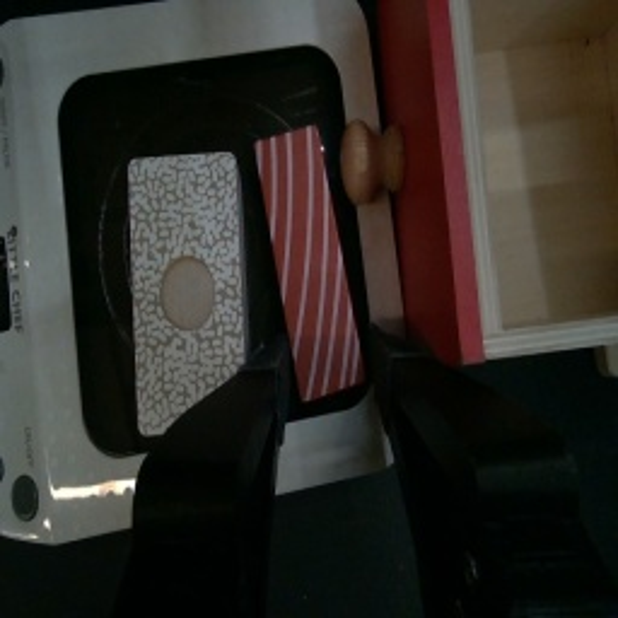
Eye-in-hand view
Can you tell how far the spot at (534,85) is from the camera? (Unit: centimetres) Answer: 18.8 centimeters
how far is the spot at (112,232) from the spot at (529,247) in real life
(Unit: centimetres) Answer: 19.0 centimeters
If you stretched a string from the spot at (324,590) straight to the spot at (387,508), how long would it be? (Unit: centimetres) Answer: 3.9 centimeters
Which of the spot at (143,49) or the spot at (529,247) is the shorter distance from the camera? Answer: The spot at (143,49)
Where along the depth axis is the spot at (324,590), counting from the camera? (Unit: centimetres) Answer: 16.6 centimeters
